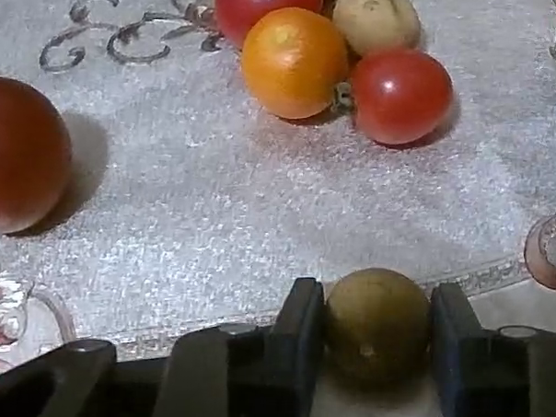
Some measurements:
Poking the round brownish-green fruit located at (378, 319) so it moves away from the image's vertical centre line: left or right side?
Left.
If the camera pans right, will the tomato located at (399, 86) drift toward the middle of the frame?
Yes.
